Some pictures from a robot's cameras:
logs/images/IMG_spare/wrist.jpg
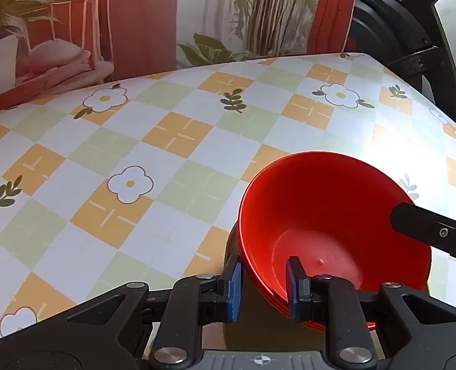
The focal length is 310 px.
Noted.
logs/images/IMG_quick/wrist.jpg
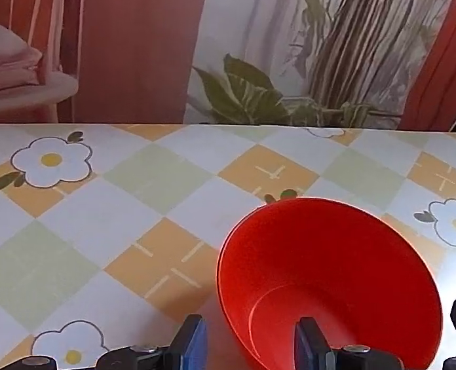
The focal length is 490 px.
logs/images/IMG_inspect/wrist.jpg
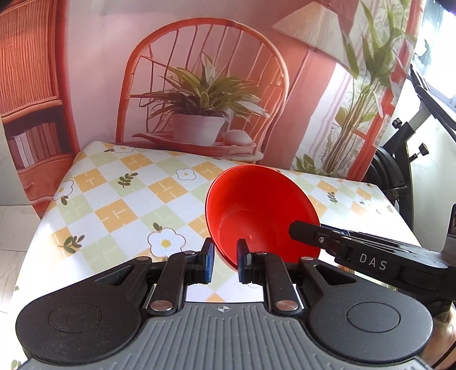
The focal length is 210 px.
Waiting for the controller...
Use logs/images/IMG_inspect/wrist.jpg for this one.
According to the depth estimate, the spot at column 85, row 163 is thirty-nine centimetres from the camera.
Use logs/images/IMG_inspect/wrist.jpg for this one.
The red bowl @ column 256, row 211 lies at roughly twenty-two centimetres from the camera.
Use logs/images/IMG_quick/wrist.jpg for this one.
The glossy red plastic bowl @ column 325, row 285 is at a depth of twenty-eight centimetres.
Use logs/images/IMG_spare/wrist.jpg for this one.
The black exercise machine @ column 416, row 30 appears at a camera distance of fifty-six centimetres.
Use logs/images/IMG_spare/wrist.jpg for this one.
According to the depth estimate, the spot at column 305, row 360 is six centimetres from the camera.
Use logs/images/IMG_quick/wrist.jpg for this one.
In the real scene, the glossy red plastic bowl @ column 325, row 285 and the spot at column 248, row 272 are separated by five centimetres, point to point.
